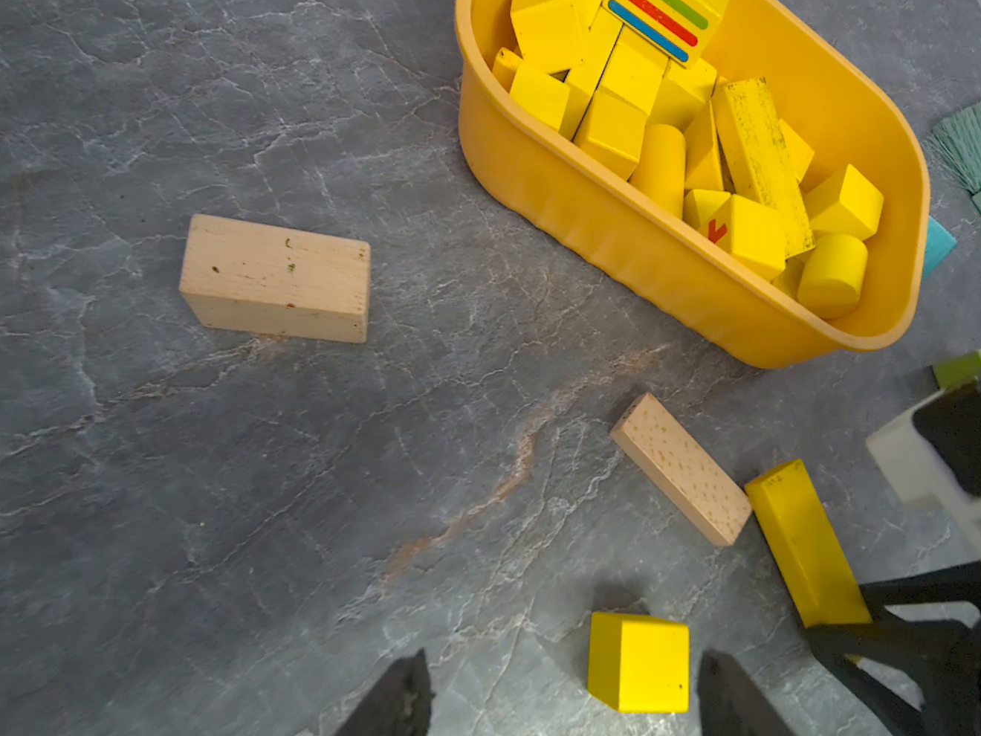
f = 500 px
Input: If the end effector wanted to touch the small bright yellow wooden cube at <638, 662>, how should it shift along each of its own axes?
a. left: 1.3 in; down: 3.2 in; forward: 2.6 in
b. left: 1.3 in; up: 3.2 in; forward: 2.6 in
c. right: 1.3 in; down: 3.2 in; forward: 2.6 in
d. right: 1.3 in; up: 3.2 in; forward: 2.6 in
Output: c.
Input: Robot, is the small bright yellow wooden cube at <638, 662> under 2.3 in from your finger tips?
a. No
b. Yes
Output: a.
